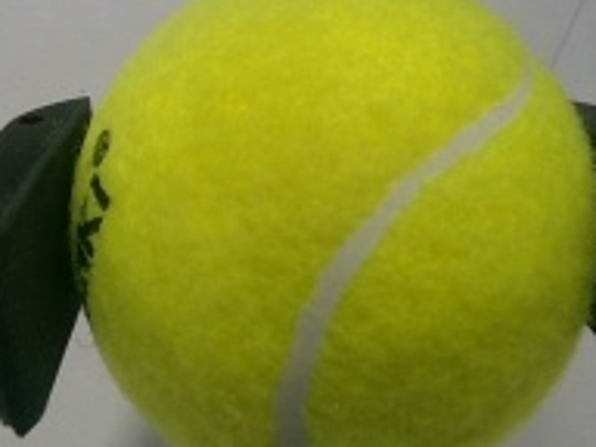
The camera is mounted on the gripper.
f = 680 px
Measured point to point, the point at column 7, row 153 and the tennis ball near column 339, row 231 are 5.4 centimetres apart.
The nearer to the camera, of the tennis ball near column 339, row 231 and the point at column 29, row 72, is the tennis ball near column 339, row 231.
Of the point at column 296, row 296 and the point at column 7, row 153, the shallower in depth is the point at column 296, row 296.
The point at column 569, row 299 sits 6.7 centimetres from the camera.
